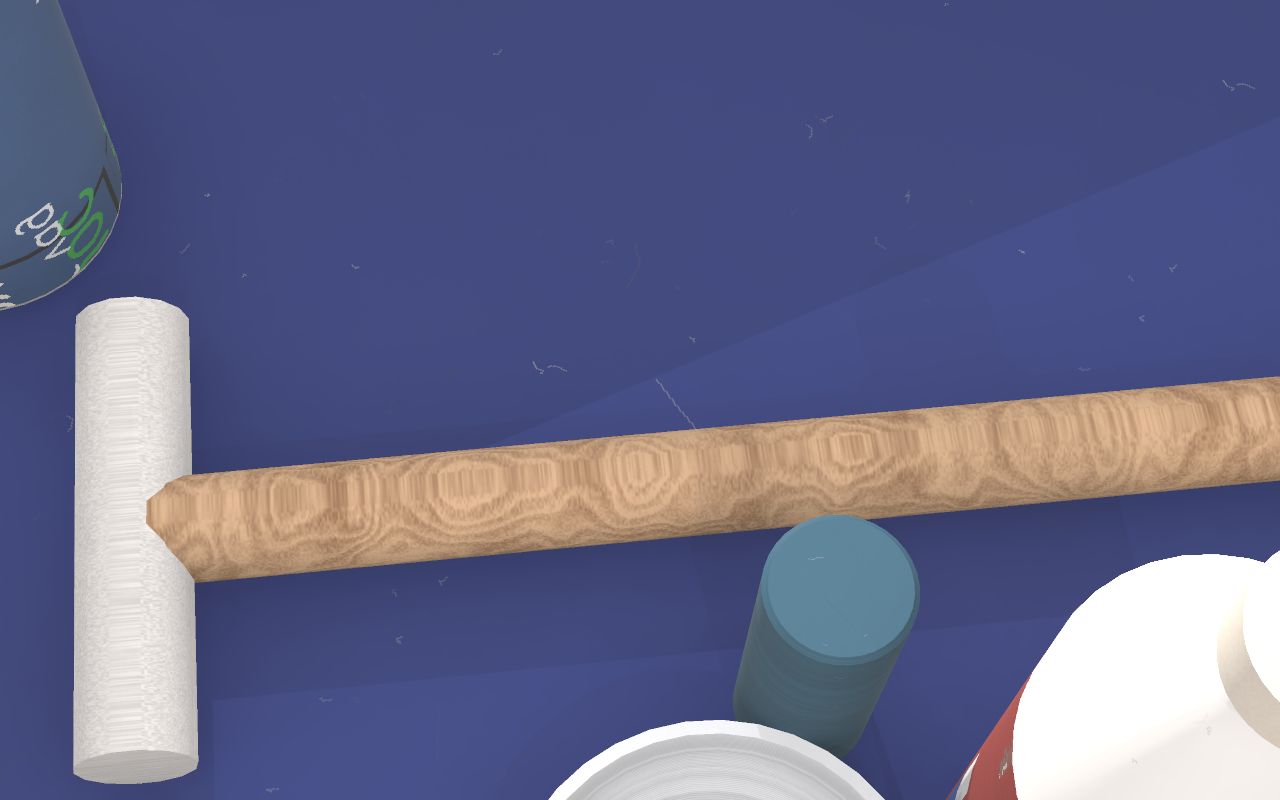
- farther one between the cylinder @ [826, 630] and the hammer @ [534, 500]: The hammer
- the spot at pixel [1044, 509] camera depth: 49 cm
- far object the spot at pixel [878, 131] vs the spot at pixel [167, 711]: The spot at pixel [878, 131]
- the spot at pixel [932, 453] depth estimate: 47 cm
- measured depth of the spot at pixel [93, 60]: 54 cm
